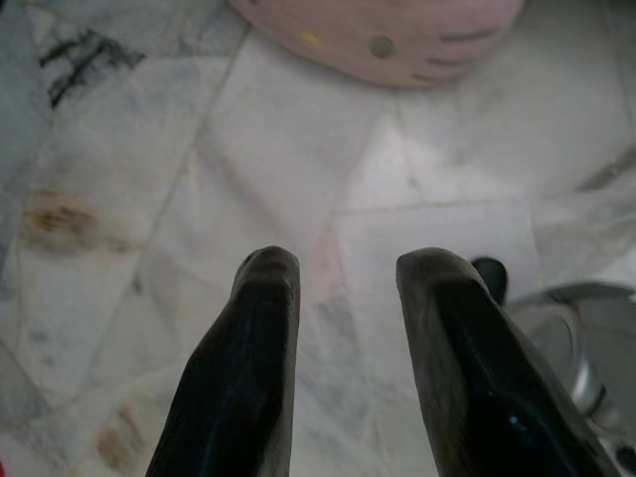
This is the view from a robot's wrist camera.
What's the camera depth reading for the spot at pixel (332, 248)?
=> I'd say 0.648 m.
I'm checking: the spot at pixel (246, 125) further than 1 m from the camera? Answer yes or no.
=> no
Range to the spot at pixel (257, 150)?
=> 0.669 m.
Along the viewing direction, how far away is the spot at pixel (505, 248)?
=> Depth: 0.610 m.
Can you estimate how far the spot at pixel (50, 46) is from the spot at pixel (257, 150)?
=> Close to 0.437 m.
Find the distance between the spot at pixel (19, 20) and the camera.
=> 0.737 m, roughly.
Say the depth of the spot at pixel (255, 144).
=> Roughly 0.670 m from the viewpoint.
